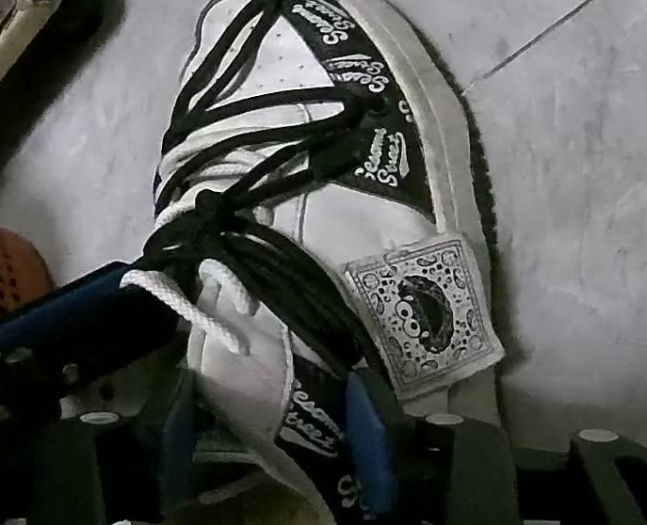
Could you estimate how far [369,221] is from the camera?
22.0cm

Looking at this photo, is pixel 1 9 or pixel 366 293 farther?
pixel 1 9

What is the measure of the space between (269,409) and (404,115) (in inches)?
4.64

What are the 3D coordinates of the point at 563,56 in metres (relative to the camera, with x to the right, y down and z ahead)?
(0.089, -0.074, 0.238)

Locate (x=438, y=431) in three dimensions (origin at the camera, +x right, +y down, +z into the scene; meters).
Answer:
(0.018, 0.026, 0.103)

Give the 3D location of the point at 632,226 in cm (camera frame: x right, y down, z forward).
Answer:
(10.3, -1.1, 21.7)

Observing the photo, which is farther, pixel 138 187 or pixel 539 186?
pixel 138 187

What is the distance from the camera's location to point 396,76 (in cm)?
23.7

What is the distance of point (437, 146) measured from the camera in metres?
0.231

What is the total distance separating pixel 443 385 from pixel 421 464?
8.8cm

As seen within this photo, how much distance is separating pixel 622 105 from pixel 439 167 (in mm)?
70

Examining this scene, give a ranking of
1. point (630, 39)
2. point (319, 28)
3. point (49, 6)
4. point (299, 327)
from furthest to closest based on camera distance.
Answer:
point (49, 6)
point (319, 28)
point (630, 39)
point (299, 327)

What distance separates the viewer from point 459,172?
0.232 meters

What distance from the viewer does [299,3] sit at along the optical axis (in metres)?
0.258

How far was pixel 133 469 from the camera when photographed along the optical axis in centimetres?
9.7

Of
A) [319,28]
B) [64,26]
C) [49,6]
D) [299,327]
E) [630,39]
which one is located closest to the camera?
[299,327]

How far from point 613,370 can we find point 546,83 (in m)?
0.105

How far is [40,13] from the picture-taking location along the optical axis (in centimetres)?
38.0

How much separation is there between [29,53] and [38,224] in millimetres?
155

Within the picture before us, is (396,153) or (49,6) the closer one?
(396,153)

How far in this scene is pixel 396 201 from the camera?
0.222m

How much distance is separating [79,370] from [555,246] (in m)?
0.160

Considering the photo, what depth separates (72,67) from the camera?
0.460 m
